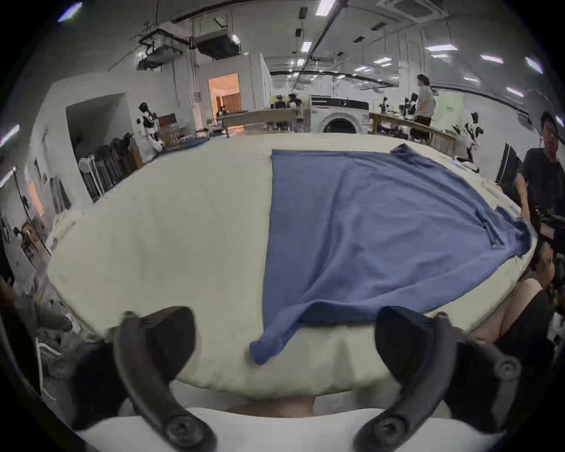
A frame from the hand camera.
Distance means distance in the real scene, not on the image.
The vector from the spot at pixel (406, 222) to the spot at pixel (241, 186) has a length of 30 cm.
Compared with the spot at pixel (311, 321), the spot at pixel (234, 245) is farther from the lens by 7 cm.
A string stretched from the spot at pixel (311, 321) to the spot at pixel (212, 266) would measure 12 cm.
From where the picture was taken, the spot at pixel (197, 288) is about 15 cm away.
